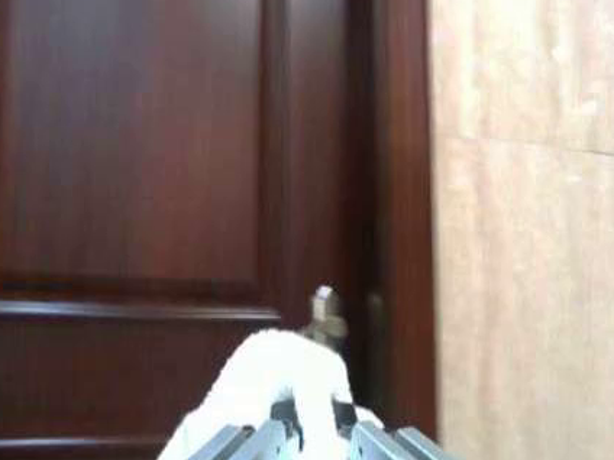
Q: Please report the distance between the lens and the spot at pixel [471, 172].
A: approximately 0.723 meters
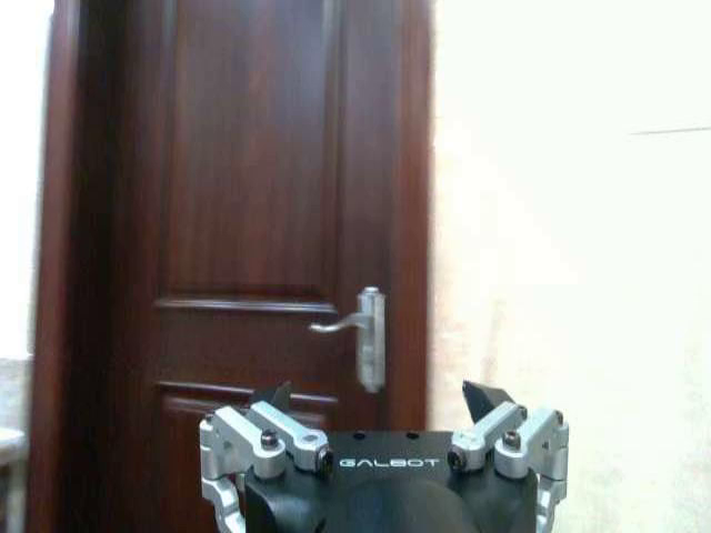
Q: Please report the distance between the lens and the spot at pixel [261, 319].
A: approximately 0.777 meters
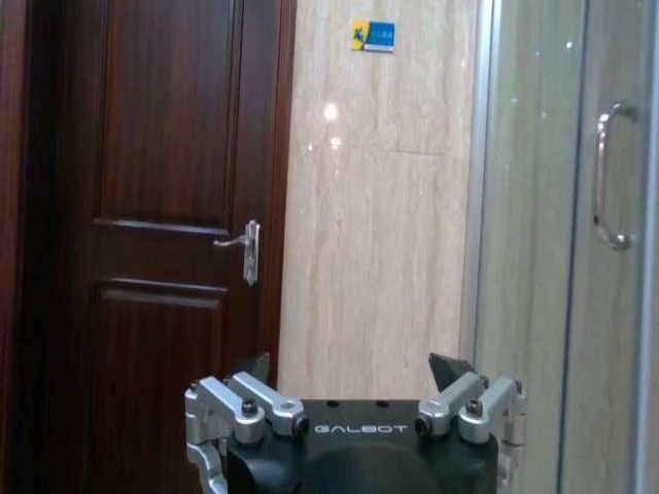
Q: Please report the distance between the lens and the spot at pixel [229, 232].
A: approximately 1.040 meters
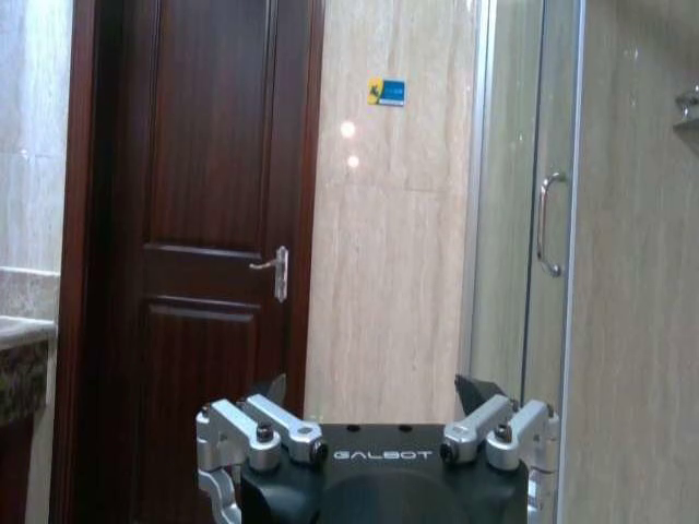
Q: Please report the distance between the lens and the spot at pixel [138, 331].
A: approximately 1.267 meters
